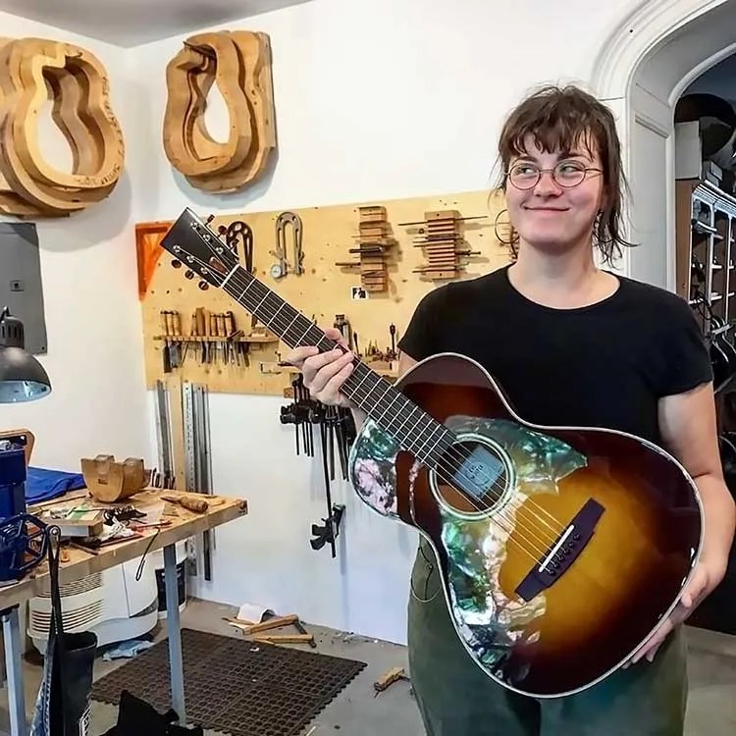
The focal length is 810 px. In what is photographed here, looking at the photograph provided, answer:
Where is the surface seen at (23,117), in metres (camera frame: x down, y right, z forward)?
(-0.86, -1.19, 2.77)

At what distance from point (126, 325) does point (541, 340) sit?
2582 mm

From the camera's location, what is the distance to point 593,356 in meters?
1.20

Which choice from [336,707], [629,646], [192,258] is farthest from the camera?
[336,707]

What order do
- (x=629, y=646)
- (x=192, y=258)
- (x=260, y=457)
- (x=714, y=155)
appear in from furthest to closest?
1. (x=714, y=155)
2. (x=260, y=457)
3. (x=192, y=258)
4. (x=629, y=646)

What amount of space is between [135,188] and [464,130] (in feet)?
4.91

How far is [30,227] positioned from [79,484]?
3.60 ft

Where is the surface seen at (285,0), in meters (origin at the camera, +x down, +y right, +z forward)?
(-1.33, -0.30, 2.91)

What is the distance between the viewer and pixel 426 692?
4.11 ft

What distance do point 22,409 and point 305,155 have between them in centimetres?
143

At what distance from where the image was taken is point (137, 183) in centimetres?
343

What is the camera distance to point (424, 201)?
9.20 ft

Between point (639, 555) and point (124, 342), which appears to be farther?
point (124, 342)

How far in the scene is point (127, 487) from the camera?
2.32m

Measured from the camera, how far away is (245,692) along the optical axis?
8.98 ft

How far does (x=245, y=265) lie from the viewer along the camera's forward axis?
320 centimetres

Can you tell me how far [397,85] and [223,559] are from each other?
2061 millimetres

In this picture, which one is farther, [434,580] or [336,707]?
[336,707]

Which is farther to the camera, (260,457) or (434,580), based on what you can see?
(260,457)

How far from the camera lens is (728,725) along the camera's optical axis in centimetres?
249

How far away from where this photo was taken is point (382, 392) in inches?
52.1

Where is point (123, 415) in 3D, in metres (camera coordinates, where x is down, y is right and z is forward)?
(0.20, -1.05, 3.45)

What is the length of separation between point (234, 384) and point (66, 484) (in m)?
0.98
